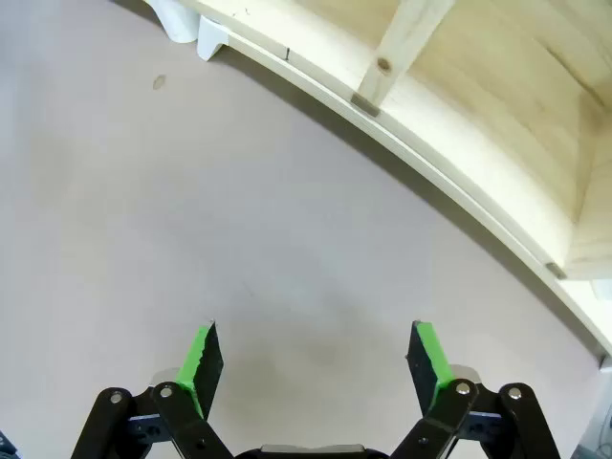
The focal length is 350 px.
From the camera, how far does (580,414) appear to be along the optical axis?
269 mm

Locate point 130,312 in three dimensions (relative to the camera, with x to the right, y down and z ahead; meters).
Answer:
(-0.132, 0.056, 0.234)

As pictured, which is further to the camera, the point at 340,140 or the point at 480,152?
the point at 340,140

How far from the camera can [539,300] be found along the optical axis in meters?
0.28

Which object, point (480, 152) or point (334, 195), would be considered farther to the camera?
point (334, 195)

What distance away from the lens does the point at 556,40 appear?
217mm

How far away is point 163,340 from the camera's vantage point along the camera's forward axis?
0.767ft

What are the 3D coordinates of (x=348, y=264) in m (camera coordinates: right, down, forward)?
(0.032, 0.020, 0.259)

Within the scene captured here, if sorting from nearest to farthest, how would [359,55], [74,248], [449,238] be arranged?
[359,55] < [74,248] < [449,238]

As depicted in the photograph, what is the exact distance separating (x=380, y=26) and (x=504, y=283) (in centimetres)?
23.8

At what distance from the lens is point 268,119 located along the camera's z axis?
26.9 centimetres

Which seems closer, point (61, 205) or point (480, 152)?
point (480, 152)

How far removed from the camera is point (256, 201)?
258 mm

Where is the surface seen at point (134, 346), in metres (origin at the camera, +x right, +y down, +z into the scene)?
(-0.129, 0.081, 0.230)

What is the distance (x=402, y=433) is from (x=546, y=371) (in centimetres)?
16.5

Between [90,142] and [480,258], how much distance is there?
34.9 centimetres

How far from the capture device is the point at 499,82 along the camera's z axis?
22.6cm

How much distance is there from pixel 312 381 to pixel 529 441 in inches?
7.58

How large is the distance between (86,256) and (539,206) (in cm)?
34.7

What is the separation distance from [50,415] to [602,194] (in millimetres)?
488

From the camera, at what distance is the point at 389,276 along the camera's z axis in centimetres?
26.2

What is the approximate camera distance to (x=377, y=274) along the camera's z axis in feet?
0.86

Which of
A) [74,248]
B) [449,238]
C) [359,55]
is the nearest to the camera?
[359,55]
